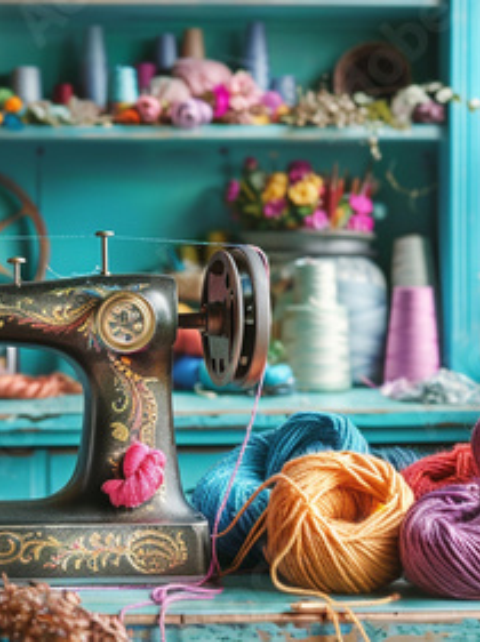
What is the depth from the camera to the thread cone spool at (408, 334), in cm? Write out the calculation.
Edge pixels: (412, 286), (412, 382)
Real size parallel to the image plane ~ 23.6 cm
Size in the image = 382 - 286 = 96 px
Focal length ~ 1070 px
Distance from the camera = focal length * real size / size in the image = 1070 * 23.6 / 96 = 263.0 cm
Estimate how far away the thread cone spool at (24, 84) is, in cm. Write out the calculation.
Edge pixels: (26, 65), (26, 103)
Real size parallel to the image plane ~ 9.5 cm
Size in the image = 103 - 65 = 38 px
Distance from the camera = focal length * real size / size in the image = 1070 * 9.5 / 38 = 267.5 cm
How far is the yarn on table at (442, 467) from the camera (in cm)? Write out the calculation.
Edge pixels: (405, 482), (473, 456)
Real size parallel to the image plane ~ 8.5 cm
Size in the image = sqrt((473 - 405)**2 + (482 - 456)**2) = 73 px
Distance from the camera = focal length * real size / size in the image = 1070 * 8.5 / 73 = 124.6 cm
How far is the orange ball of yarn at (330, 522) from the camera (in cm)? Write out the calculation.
Edge pixels: (265, 508), (410, 507)
Real size parallel to the image plane ~ 14.6 cm
Size in the image = sqrt((410 - 265)**2 + (508 - 507)**2) = 145 px
Distance from the camera = focal length * real size / size in the image = 1070 * 14.6 / 145 = 107.7 cm
